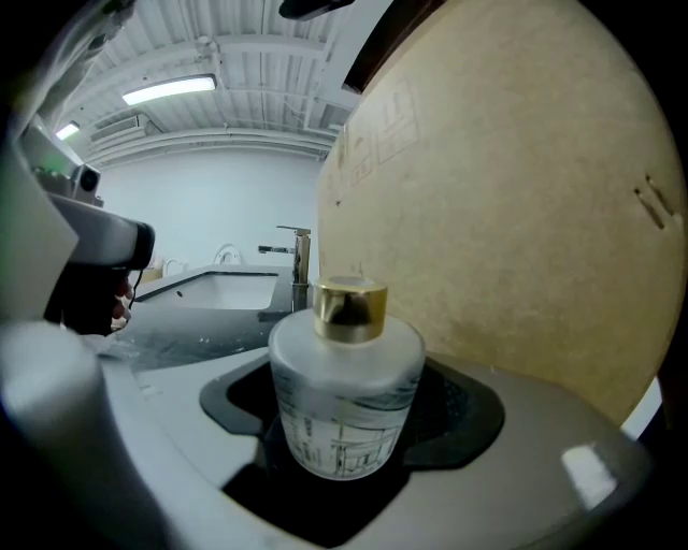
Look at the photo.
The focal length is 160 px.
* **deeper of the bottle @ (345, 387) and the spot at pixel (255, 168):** the spot at pixel (255, 168)
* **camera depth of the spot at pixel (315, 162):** 2.33 meters
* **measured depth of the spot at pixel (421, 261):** 0.10 meters
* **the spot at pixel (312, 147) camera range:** 2.03 meters
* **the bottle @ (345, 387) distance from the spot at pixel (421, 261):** 0.09 meters
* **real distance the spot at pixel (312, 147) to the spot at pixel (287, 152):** 0.38 meters
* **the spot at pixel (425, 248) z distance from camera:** 0.10 meters
